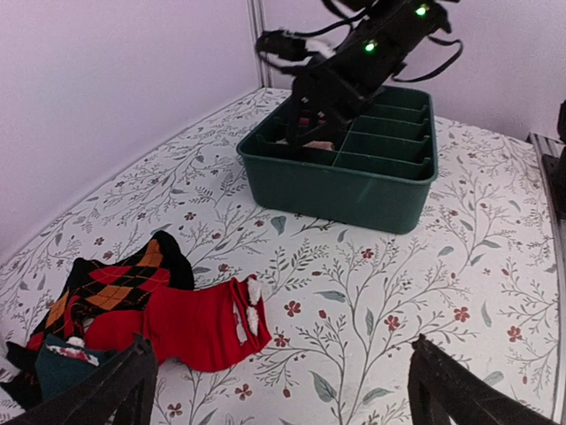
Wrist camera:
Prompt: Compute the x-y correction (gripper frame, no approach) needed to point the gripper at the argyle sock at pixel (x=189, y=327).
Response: Move 84 mm to the left and 120 mm down.

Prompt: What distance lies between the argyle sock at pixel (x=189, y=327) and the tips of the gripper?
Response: It's 190 mm.

